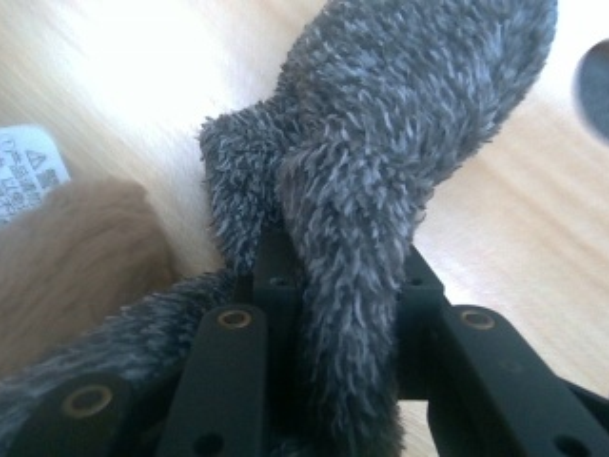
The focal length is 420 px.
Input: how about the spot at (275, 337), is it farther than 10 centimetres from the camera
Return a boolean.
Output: false
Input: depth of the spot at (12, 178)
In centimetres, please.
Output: 13.7 centimetres
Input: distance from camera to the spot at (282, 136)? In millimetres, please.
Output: 104 millimetres
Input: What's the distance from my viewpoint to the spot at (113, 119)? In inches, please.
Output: 5.7 inches
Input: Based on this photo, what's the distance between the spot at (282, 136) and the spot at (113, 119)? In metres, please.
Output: 0.078 metres
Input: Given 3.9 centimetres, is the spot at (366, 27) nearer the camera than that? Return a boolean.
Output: false
